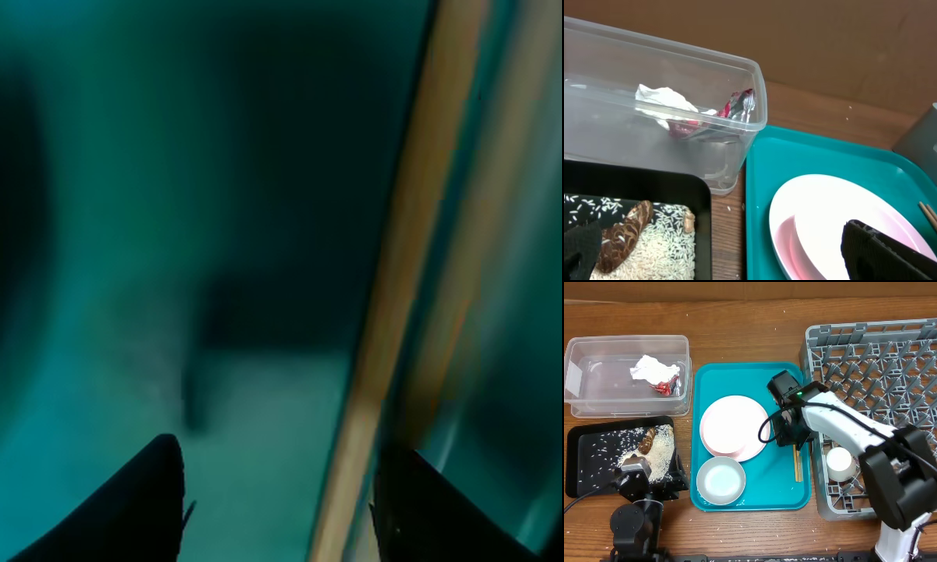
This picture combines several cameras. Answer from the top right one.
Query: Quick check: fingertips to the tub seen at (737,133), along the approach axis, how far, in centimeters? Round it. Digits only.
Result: 15
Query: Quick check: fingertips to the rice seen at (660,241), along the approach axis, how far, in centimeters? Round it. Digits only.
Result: 10
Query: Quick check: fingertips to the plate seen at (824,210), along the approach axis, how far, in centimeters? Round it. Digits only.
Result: 17
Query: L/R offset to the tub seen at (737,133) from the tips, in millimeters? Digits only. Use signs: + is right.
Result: 15
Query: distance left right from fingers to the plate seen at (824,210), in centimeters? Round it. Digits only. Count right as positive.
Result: 12
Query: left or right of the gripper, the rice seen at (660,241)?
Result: left
